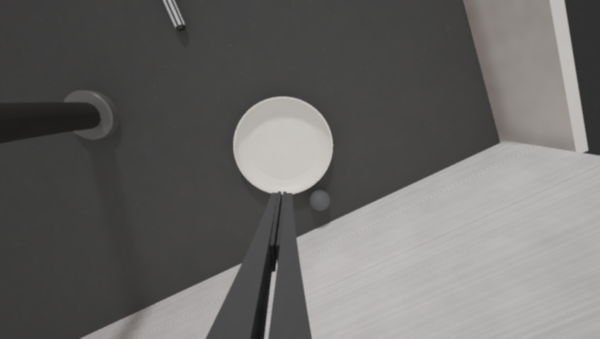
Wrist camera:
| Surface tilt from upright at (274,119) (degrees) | 90 degrees |
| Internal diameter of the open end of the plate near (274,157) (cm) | 19 centimetres |
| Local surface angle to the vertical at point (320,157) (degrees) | 66 degrees |
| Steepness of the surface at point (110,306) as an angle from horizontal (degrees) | 0 degrees |
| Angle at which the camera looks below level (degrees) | 75 degrees |
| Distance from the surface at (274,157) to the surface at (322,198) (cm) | 13 centimetres |
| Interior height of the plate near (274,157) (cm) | 2 centimetres |
